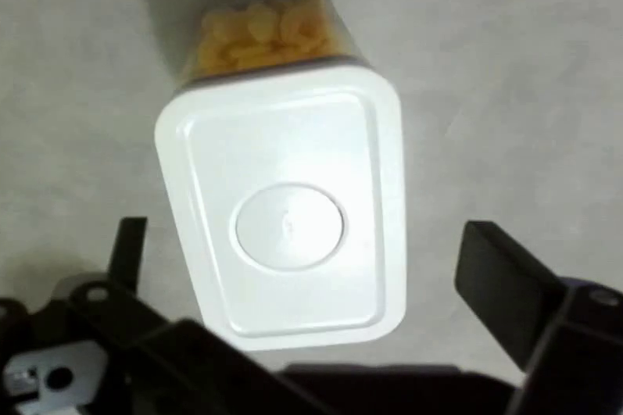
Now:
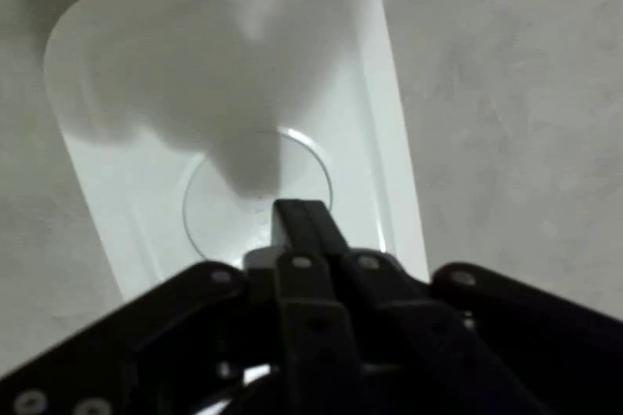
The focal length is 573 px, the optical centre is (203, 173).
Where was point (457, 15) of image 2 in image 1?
[529, 42]
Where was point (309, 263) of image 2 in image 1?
on the gripper
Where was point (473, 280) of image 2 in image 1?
on the gripper
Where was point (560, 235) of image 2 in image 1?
[580, 237]
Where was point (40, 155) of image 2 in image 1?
[144, 109]
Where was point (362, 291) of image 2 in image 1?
on the gripper
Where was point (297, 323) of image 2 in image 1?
on the gripper
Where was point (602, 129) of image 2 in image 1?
out of view
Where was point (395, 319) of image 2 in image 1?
on the gripper
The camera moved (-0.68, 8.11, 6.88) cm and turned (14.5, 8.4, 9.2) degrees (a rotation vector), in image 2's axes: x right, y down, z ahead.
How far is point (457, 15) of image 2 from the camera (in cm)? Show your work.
In image 1: (529, 42)
Lens distortion: small
Without the rotation = (529, 42) rotated by (-14.5, -8.4, -9.2) degrees = (406, 154)
Disparity in y = 154 - 15 = 139 px
Pixels from centre = 154 - 173 = -19 px
Depth = (focal length * move down - pixels from centre * move ahead) / disparity = (573 * 8.11 - (-19) * 6.88) / 139 = (4647.03 - (-130.72)) / 139 = 4777.75 / 139 = 34.4 cm
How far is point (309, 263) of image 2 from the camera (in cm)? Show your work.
In image 1: it moves with the camera, so can't triangulate
Depth by eye ~ 12.7 cm
